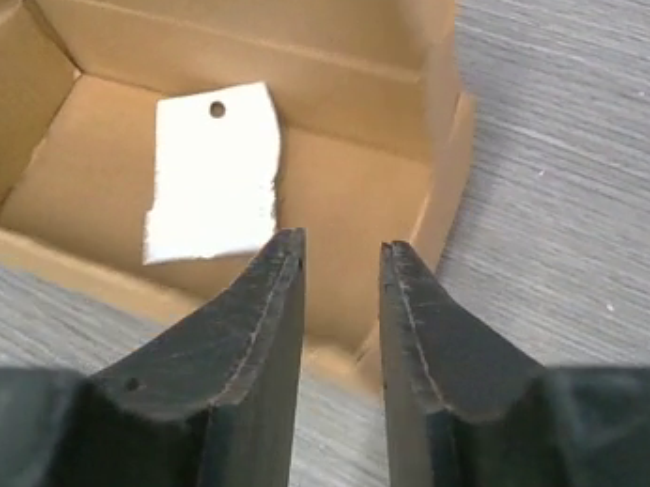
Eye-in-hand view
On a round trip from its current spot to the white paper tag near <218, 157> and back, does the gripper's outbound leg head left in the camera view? Yes
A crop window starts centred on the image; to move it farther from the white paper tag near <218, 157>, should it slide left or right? Right
